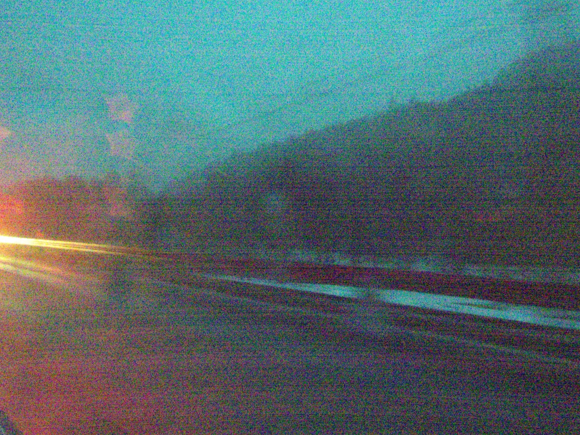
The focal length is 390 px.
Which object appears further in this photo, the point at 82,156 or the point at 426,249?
the point at 426,249

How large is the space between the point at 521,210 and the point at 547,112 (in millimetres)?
52122

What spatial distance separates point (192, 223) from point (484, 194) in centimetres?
5393

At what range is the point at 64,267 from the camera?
42.6 feet

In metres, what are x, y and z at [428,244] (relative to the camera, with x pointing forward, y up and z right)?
(67.28, -4.49, 23.99)

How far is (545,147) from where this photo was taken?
9330mm

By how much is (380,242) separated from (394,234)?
298cm

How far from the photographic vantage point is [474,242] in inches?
2421

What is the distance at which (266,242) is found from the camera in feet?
216

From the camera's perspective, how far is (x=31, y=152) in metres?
3.54

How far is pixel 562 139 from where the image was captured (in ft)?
29.7

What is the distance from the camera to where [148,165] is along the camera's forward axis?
355 cm

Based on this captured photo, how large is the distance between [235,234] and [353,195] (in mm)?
26245

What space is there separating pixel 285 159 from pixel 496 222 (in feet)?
102

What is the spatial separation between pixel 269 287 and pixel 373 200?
1576 inches

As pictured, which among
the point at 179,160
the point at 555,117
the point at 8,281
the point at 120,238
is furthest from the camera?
the point at 120,238

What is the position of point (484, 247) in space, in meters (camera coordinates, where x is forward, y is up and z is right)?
(66.79, -4.96, 33.55)

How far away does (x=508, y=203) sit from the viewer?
177 feet

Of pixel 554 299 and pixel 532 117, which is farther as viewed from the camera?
pixel 554 299

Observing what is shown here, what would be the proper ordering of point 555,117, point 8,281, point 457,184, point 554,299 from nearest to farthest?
1. point 555,117
2. point 8,281
3. point 554,299
4. point 457,184

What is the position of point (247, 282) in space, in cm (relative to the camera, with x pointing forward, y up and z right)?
(4753, -762, -509)

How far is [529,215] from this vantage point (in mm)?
51482

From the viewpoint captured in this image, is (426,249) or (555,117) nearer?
(555,117)
